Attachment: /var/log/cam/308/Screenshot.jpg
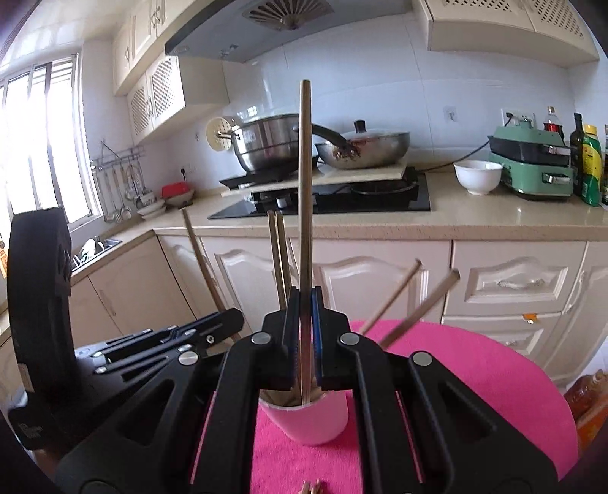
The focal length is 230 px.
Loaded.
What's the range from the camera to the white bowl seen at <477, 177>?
475 millimeters.
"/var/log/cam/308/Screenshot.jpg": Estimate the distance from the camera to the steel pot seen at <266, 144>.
769 millimeters, roughly.
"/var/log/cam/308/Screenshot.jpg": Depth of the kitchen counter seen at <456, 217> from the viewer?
430 millimeters, roughly.
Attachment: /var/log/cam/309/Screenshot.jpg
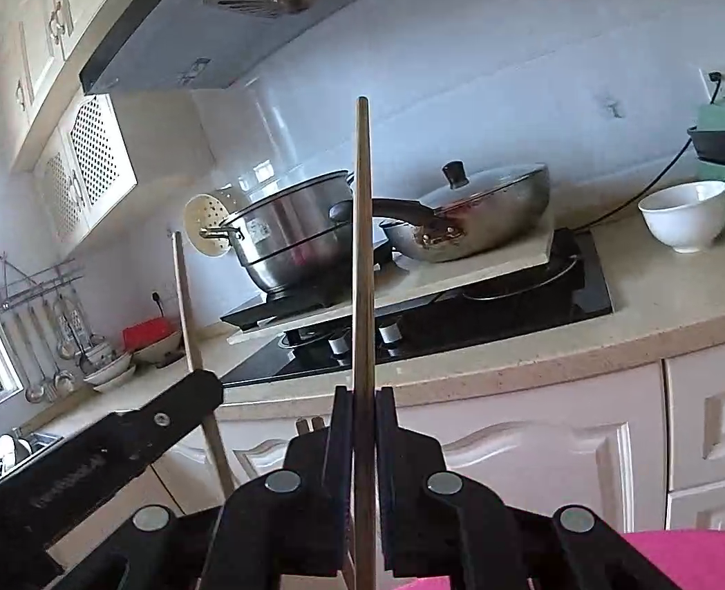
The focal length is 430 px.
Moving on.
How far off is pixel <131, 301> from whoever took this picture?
Pixel <131, 301> sits about 1651 millimeters away.
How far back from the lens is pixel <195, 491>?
Looks like 967 millimeters.
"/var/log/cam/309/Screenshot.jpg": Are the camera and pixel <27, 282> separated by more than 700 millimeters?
yes
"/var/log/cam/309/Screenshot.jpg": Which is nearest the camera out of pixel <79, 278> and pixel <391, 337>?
Pixel <391, 337>, by the look of it.
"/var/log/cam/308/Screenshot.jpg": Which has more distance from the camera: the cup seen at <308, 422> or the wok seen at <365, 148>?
My answer is the wok.
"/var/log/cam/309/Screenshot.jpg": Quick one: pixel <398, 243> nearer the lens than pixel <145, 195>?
yes
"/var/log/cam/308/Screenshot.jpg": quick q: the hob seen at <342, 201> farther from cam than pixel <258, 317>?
no
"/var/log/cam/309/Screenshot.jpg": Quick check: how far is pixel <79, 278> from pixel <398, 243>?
1440 millimeters or so.
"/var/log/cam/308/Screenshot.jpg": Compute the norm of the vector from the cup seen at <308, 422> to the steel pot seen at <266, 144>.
Best guess: 790 millimeters.
